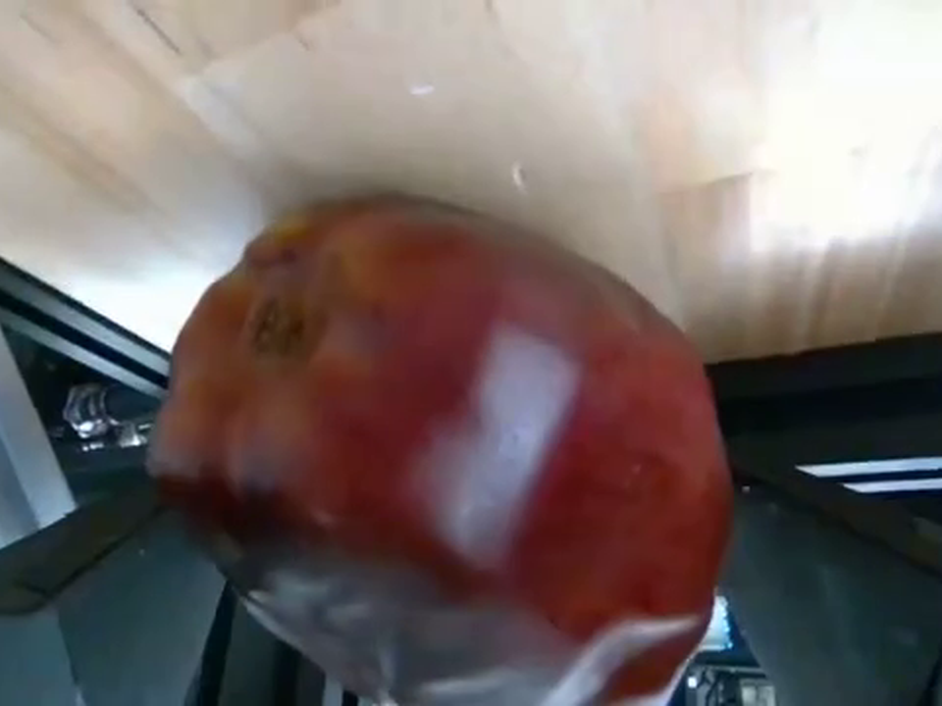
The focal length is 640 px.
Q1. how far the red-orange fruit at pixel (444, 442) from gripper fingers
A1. ~4.9 cm

